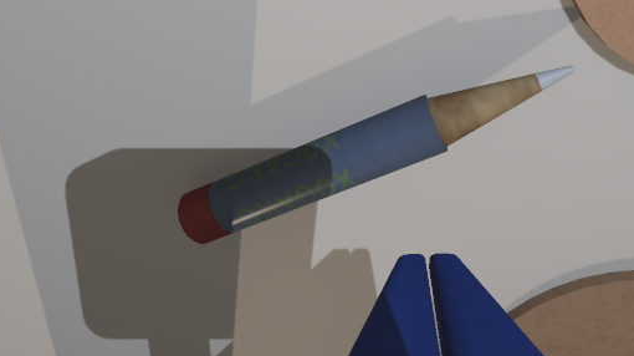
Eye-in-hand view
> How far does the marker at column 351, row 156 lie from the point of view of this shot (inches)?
4.8 inches, roughly.
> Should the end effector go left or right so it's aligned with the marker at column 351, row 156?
Confirmed: left.
